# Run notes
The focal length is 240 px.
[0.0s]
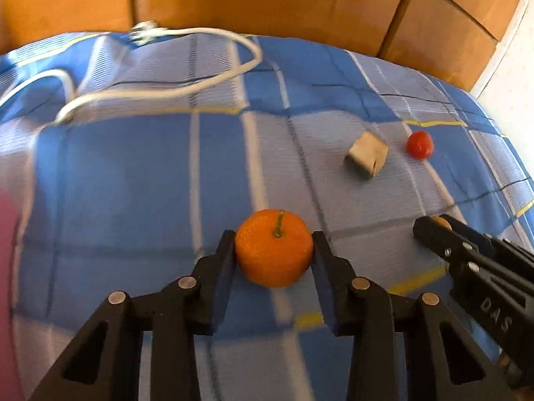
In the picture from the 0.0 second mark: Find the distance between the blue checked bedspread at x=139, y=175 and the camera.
Roughly 13 cm from the viewpoint.
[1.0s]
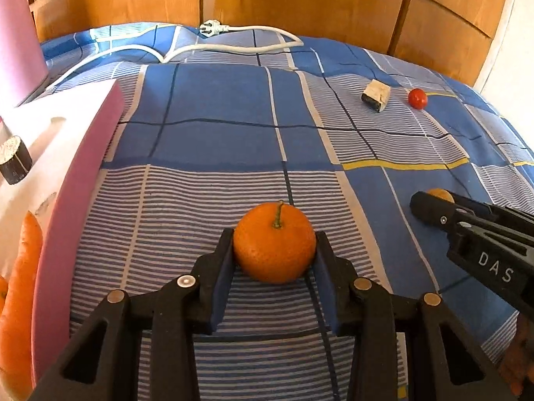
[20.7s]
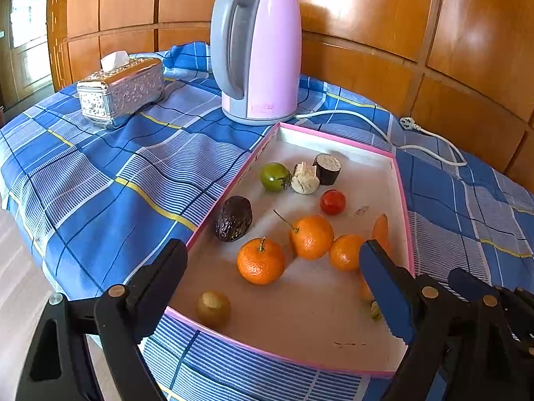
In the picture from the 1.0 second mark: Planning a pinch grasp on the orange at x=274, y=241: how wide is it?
roughly 4 cm
